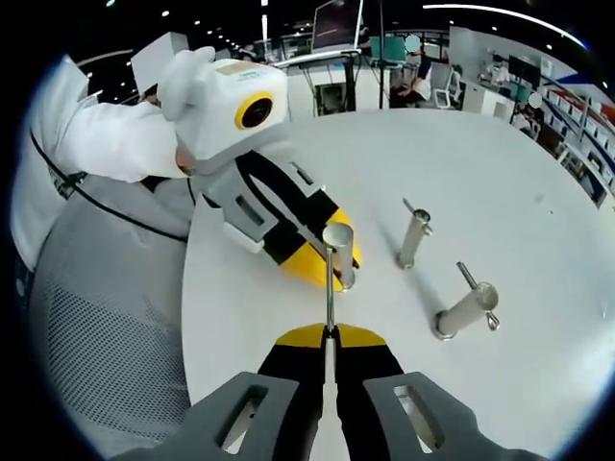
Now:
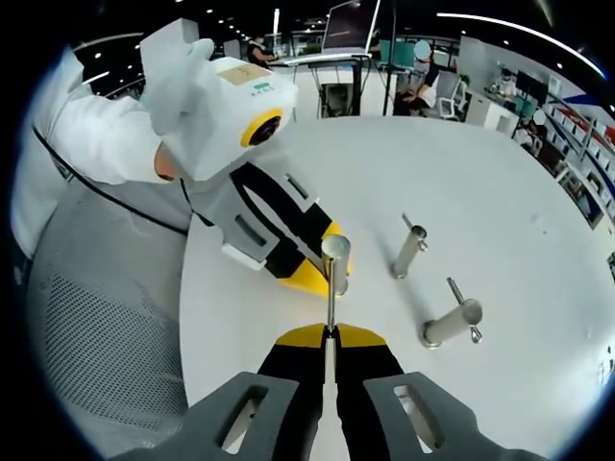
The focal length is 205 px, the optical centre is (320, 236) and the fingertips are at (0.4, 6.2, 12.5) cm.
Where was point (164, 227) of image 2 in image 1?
[166, 236]
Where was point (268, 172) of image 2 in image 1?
[273, 160]
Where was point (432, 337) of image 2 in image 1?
[446, 328]
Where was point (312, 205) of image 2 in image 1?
[317, 190]
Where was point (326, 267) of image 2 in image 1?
[327, 258]
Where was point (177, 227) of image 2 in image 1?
[178, 235]
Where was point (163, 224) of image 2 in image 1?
[165, 234]
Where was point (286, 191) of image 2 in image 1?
[290, 177]
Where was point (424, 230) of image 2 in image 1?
[427, 214]
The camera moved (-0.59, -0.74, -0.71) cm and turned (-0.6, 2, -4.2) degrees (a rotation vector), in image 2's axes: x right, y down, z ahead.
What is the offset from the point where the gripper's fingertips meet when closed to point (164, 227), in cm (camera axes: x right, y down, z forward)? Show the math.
In image 1: (166, 236)
Lens distortion: too large to triangulate
Depth ≈ 21.3 cm
Right of the camera ≈ -20.5 cm
Down from the camera ≈ -1.2 cm
Offset = (right, down, depth) − fingertips = (-20.5, -1.2, 21.3) − (0.4, 6.2, 12.5) = (-20.9, -7.4, 8.8) cm
Would closing now pinch that exact spot? no
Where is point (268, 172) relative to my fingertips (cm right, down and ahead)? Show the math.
In image 1: (273, 160)
Lens distortion: too large to triangulate
Depth ≈ 14.3 cm
Right of the camera ≈ -3.8 cm
Down from the camera ≈ -4.7 cm
Offset = (right, down, depth) − fingertips = (-3.8, -4.7, 14.3) − (0.4, 6.2, 12.5) = (-4.2, -10.9, 1.8) cm
Would closing now pinch that exact spot? no
